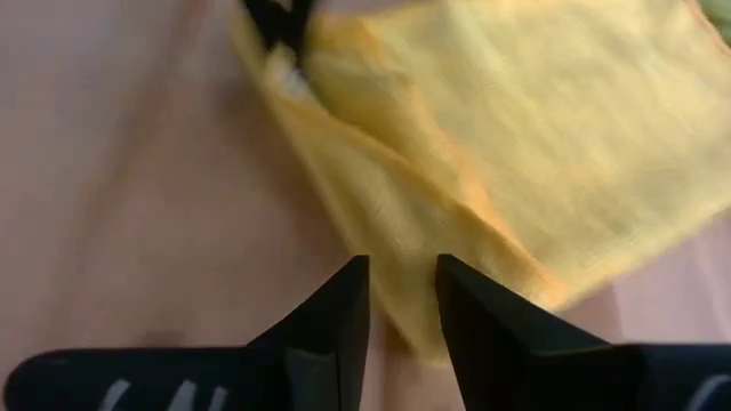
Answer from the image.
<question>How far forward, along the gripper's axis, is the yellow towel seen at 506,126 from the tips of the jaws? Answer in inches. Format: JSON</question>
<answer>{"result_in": 2.0}</answer>
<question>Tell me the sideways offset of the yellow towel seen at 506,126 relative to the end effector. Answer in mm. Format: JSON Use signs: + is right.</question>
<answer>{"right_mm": 43}</answer>
